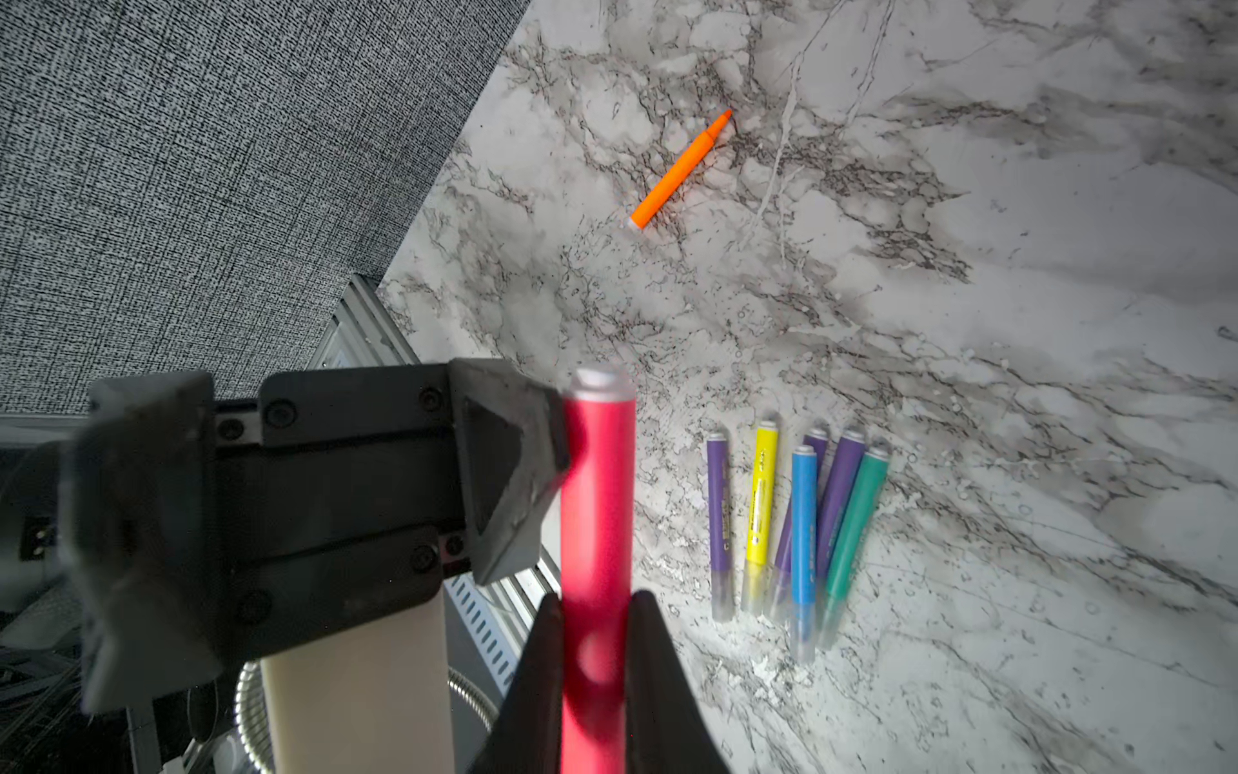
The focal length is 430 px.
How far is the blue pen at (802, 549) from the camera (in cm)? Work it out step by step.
Actual size ≈ 14.3 cm
Edges: (801, 662), (804, 445)
Size in the image = sqrt((804 - 801)^2 + (662 - 445)^2) = 217 px
Distance from the camera = focal length * actual size / size in the image = 430 * 14.3 / 217 = 28.3 cm
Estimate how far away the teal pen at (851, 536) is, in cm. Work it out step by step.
Actual size ≈ 12.8 cm
Edges: (821, 635), (879, 447)
Size in the image = sqrt((879 - 821)^2 + (635 - 447)^2) = 197 px
Distance from the camera = focal length * actual size / size in the image = 430 * 12.8 / 197 = 27.9 cm
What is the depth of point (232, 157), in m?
0.493
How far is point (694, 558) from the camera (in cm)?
35.7
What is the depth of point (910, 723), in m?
0.278
